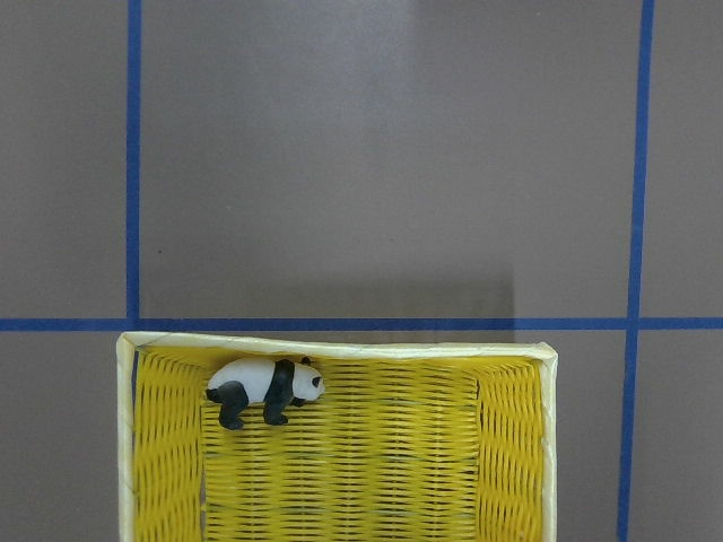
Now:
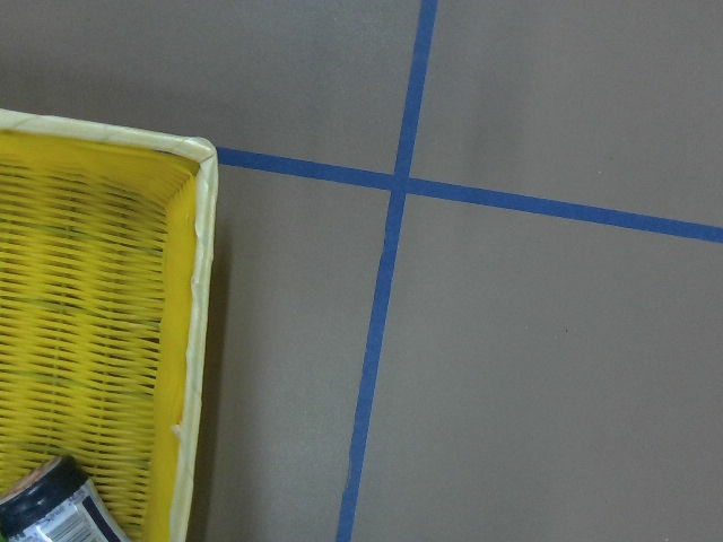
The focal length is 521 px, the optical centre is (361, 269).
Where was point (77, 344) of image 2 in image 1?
[411, 484]
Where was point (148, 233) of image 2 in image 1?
[460, 394]
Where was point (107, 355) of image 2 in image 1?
[436, 489]
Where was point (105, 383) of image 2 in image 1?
[436, 510]
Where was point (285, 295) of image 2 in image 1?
[556, 421]
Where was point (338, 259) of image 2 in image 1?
[592, 387]
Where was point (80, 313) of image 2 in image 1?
[412, 460]
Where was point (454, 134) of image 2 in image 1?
[668, 280]
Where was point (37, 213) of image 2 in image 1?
[373, 390]
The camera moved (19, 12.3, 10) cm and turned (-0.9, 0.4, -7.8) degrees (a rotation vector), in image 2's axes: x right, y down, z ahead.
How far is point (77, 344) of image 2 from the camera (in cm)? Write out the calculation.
Match in image 1: (411, 484)
Lens distortion: small
With the camera's turn undone = (411, 484) rotated by (0.9, -0.4, 7.8) degrees = (378, 479)
Disparity in x = 378 - 77 = 301 px
Pixels from centre = 378 - 361 = 17 px
Depth = (focal length × move right - pixels from centre × move ahead) / disparity = (521 × 19 - 17 × 10) / 301 = (9899 - 170) / 301 = 9729 / 301 = 32.3 cm
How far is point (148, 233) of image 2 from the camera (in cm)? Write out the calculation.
Match in image 1: (460, 394)
Lens distortion: small
With the camera's turn undone = (460, 394) rotated by (0.9, -0.4, 7.8) degrees = (439, 397)
Disparity in x = 439 - 148 = 291 px
Pixels from centre = 439 - 361 = 78 px
Depth = (focal length × move right - pixels from centre × move ahead) / disparity = (521 × 19 - 78 × 10) / 291 = (9899 - 780) / 291 = 9119 / 291 = 31.3 cm
